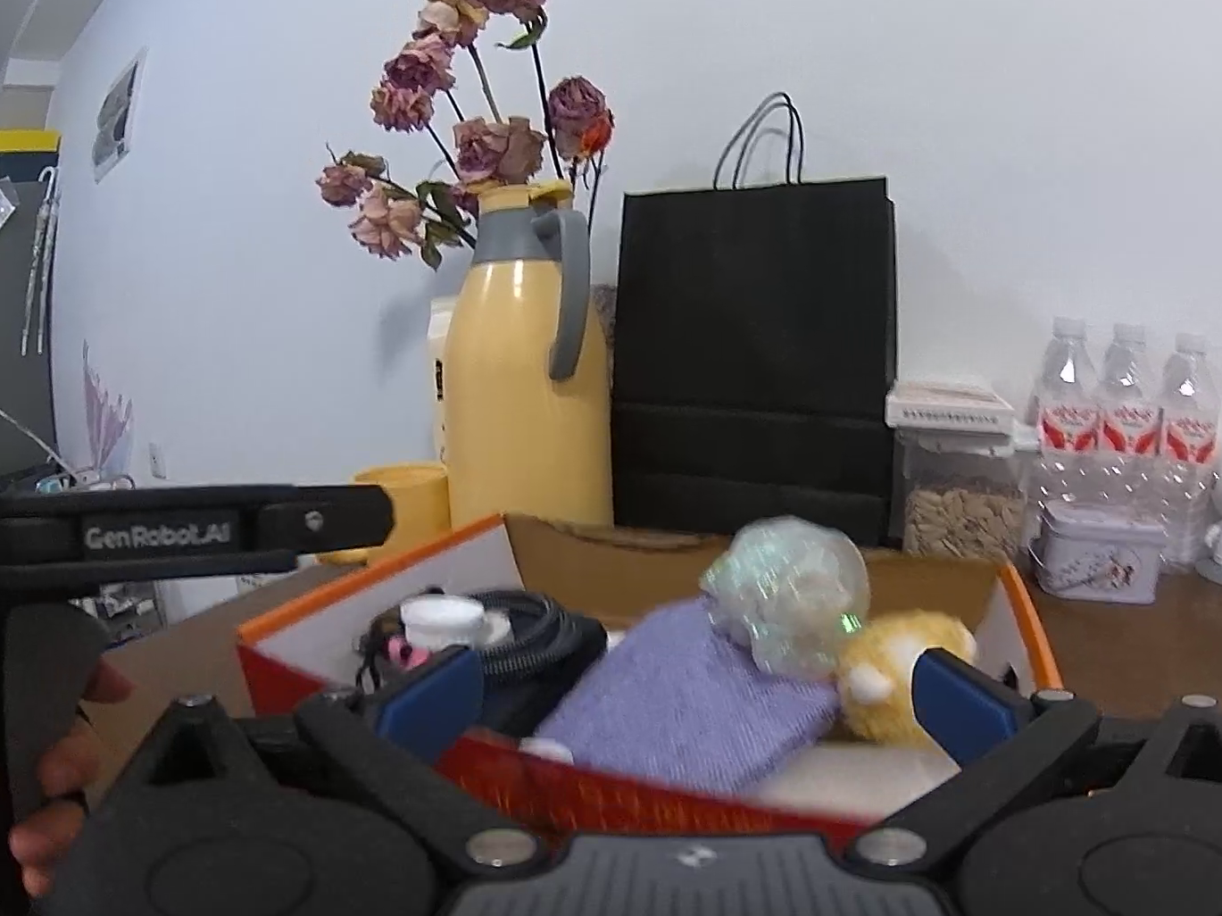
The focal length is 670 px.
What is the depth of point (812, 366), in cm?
54.0
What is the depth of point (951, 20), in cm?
50.9
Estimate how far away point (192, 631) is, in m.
0.382
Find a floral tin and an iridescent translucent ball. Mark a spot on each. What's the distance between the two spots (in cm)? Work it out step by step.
Floral tin: pixel (1101, 562), depth ≈ 45.8 cm
Iridescent translucent ball: pixel (788, 597), depth ≈ 24.9 cm
Offset in the image plane ≈ 28.6 cm
Depth offset = 45.8 − 24.9 = 20.9 cm
Distance = √(offset in the image plane² + depth offset²) = √(28.6² + 20.9²) = 35.4 cm
